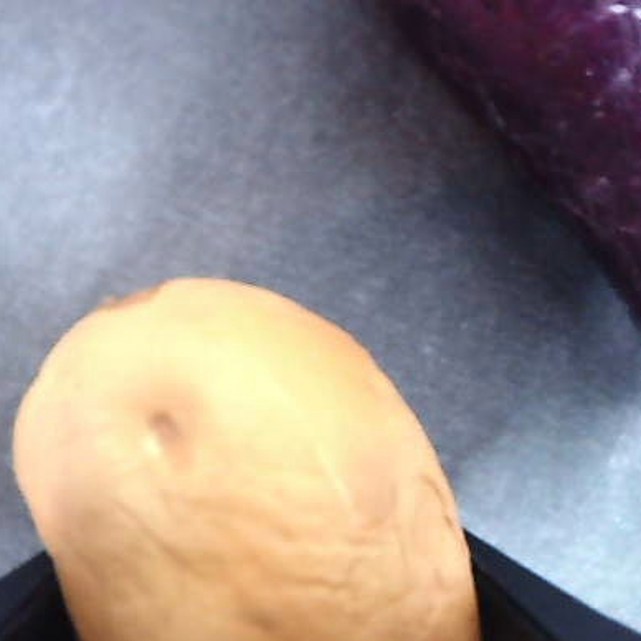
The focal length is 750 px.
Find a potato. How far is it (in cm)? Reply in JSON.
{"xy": [258, 544], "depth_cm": 8.4}
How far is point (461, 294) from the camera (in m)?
0.161
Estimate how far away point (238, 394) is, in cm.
8.7
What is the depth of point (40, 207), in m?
0.136
